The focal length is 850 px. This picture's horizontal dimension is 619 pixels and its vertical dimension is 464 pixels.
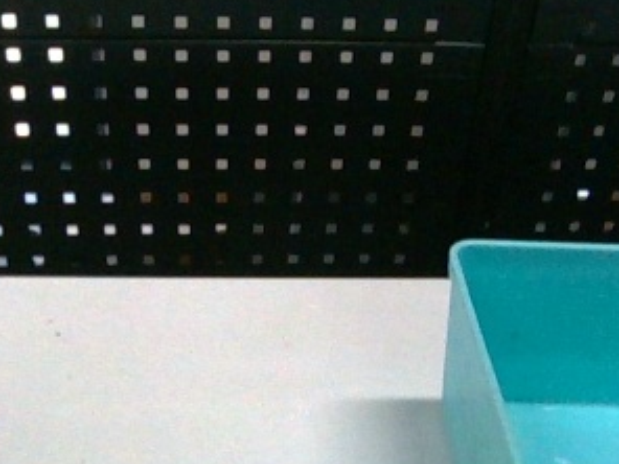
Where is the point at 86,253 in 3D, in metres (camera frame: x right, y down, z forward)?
(-0.222, 0.022, 0.834)

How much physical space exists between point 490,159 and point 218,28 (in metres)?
0.289

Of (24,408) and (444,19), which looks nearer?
(24,408)

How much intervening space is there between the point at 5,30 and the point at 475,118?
43.0 centimetres

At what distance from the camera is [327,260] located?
86.6 centimetres

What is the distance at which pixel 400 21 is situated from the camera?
74.5 cm

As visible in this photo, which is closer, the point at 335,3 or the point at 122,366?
the point at 122,366

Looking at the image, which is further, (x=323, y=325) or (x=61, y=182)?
(x=61, y=182)

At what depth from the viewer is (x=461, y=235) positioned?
2.825ft

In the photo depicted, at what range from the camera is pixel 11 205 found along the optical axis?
0.799 metres

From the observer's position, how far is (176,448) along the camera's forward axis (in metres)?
0.438

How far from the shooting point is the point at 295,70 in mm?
758

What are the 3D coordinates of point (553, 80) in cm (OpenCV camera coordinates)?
(22.3, -13.9, 79.0)

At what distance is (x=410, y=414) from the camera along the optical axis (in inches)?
18.42

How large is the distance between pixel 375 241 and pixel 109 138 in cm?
28.2

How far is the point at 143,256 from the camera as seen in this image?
843mm

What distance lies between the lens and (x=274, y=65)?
0.753 m

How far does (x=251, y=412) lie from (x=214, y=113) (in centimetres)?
37.6

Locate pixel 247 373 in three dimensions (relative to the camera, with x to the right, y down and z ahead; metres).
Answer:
(-0.036, 0.083, 0.492)

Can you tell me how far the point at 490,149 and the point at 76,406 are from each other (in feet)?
1.636

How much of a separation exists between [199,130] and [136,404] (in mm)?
369
